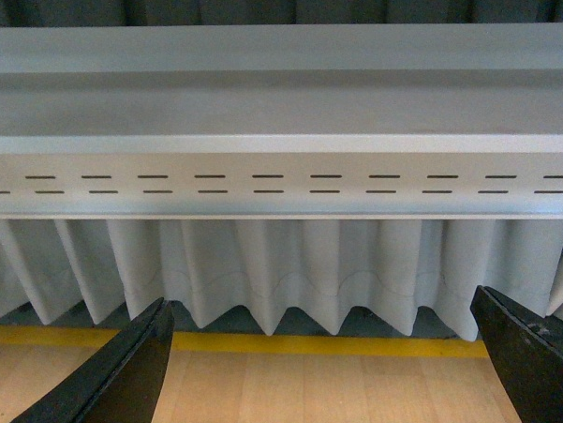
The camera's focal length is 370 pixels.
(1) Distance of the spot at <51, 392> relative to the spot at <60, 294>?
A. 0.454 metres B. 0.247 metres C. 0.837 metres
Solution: C
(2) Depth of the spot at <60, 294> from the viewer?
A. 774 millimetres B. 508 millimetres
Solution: A
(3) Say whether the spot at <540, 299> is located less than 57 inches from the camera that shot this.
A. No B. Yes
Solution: B
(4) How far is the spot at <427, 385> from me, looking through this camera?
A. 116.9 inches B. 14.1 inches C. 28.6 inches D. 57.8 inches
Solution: C
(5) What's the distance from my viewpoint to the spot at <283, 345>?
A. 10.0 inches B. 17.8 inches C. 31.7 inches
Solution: C
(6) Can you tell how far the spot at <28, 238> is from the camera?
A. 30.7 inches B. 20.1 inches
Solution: A
